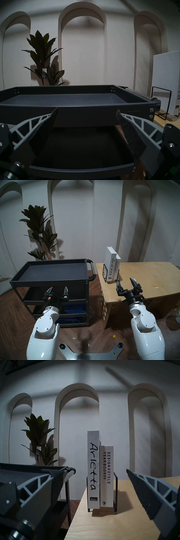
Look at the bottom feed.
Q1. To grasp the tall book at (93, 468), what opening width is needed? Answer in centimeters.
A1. 4.0

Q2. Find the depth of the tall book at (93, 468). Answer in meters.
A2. 0.302

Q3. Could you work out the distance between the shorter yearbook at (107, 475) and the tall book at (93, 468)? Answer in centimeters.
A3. 5.5

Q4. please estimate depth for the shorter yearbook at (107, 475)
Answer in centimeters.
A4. 31.0

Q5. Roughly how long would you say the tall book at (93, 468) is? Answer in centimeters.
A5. 26.8

